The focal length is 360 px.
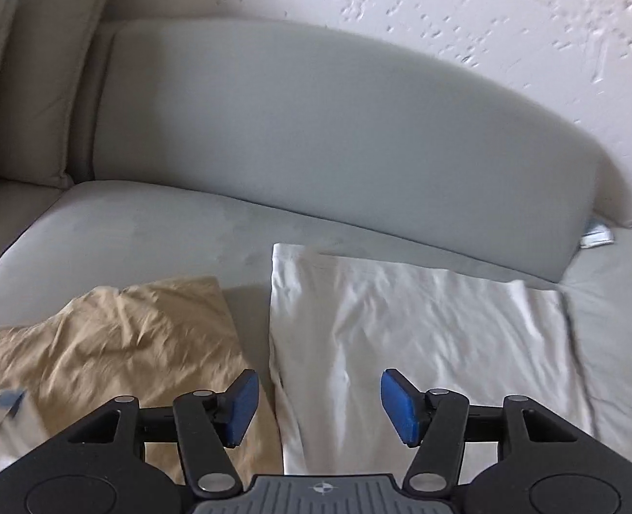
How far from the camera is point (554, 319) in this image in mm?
430

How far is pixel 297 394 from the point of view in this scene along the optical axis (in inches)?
12.14

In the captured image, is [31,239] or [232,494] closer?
[232,494]

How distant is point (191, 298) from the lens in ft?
1.066

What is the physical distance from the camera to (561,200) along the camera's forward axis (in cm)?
47.4

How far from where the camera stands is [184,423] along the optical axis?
0.250 feet

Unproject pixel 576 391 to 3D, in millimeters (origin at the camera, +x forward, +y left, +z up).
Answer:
(345, -335, -166)

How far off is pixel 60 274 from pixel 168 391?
24.0 centimetres

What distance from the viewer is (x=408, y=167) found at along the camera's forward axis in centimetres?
50.1

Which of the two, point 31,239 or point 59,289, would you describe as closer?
point 59,289

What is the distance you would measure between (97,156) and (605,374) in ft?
2.927

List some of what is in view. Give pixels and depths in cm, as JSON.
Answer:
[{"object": "sofa seat", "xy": [136, 231], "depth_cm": 43.2}]

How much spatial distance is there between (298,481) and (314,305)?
0.335 meters

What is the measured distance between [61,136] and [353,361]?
0.594 meters

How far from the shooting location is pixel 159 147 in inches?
21.02

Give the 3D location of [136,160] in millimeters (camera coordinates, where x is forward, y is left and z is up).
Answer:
(545, 308, 170)

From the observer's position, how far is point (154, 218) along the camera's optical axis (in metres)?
0.458

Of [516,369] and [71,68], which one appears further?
[71,68]
